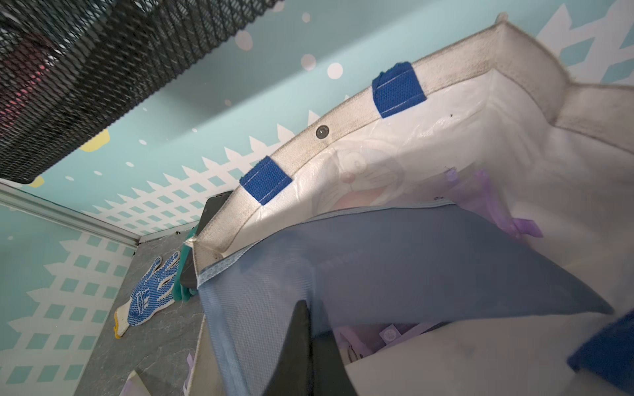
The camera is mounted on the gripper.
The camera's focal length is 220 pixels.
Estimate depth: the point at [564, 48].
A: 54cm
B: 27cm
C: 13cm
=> B
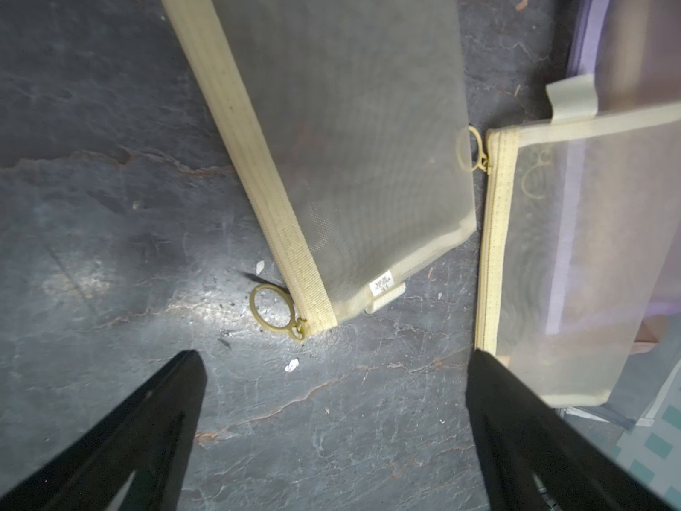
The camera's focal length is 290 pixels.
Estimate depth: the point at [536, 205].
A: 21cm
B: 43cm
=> A
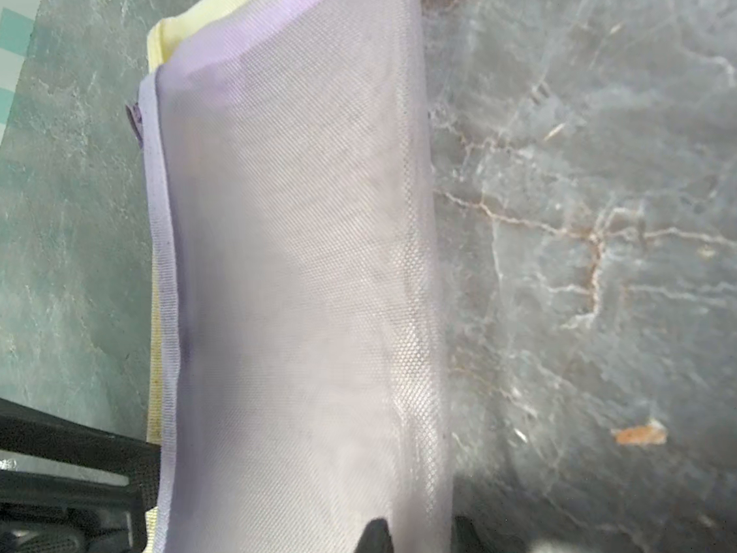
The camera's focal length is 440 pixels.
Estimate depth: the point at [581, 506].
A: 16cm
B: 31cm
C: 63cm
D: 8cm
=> D
